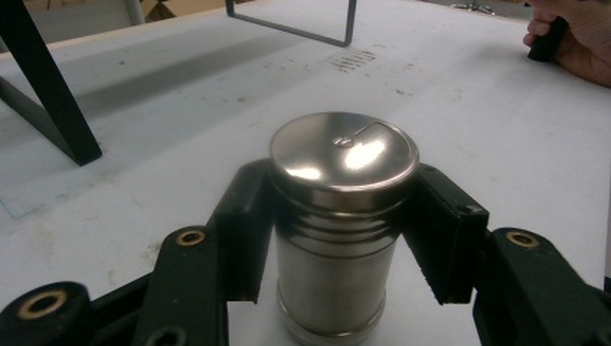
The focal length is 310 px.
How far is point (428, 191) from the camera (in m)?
0.08
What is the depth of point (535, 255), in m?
0.06
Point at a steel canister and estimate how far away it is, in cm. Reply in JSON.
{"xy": [345, 156], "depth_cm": 7.8}
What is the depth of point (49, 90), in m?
0.16
